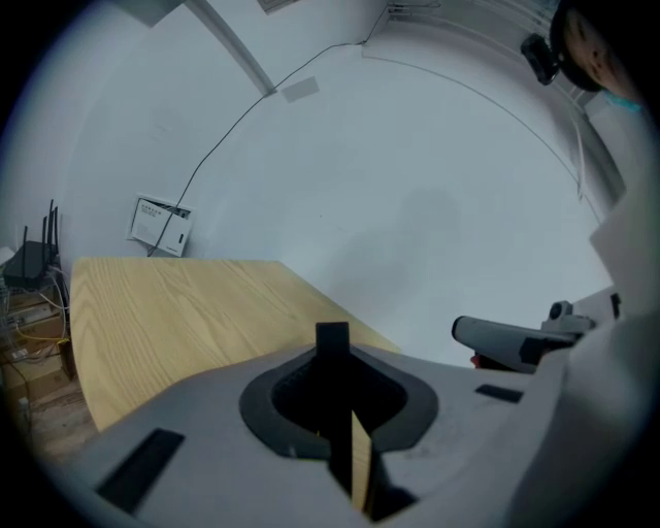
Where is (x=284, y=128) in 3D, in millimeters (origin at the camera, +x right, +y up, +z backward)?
(-244, 696, -630)

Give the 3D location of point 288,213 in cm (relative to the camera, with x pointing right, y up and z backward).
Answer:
(-18.1, 20.8, -62.0)

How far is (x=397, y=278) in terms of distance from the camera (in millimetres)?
524

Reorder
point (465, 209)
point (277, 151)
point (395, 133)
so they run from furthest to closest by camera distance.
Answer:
point (277, 151), point (395, 133), point (465, 209)

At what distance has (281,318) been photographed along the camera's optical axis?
305 millimetres

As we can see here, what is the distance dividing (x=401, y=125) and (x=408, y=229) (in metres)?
0.476

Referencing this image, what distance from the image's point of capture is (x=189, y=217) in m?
0.646

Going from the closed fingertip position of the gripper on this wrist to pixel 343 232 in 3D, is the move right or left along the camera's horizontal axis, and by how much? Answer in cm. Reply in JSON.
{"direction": "right", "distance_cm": 3.7}

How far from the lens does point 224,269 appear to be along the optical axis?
1.068ft

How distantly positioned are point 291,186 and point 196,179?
511 millimetres

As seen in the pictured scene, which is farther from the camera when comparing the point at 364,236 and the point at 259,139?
the point at 259,139

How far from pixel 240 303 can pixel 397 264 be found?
1.590ft

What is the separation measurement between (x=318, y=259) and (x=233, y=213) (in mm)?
513

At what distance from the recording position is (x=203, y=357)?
0.138 meters

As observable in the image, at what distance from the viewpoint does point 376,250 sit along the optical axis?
540 mm

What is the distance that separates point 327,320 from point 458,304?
47.9 centimetres

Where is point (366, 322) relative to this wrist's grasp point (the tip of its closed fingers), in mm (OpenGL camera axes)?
(122, -165, -440)

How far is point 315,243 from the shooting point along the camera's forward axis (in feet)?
1.947

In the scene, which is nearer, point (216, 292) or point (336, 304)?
point (216, 292)

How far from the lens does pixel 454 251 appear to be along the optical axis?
18.61 inches

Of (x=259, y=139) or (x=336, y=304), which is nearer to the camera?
(x=336, y=304)

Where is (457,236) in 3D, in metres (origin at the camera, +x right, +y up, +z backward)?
(0.454, 0.098, -0.469)

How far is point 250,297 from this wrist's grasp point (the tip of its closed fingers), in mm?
263

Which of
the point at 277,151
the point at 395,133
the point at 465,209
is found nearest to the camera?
the point at 465,209

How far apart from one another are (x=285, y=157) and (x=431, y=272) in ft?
2.584

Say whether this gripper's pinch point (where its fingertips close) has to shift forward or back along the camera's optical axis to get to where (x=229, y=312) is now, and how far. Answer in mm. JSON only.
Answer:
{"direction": "forward", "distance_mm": 118}

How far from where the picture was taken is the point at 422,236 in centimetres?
50.1
